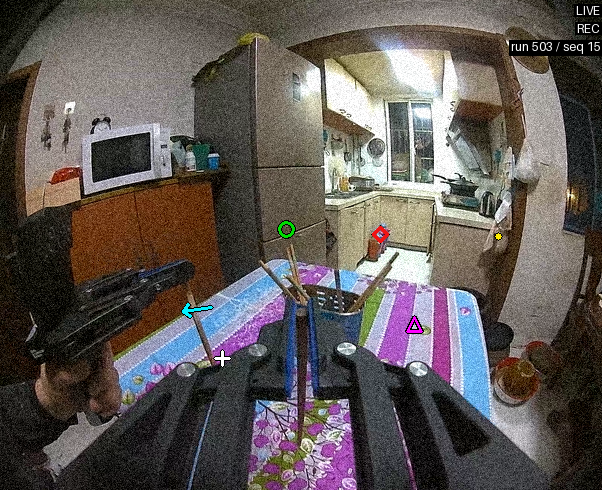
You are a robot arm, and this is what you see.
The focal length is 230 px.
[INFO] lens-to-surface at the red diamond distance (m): 2.82
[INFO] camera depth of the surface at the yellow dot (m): 1.07
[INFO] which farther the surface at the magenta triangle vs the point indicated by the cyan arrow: point indicated by the cyan arrow
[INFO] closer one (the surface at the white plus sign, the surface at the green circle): surface at the white plus sign
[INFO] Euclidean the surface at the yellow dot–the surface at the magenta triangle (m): 1.15
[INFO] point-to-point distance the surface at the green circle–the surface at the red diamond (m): 1.96
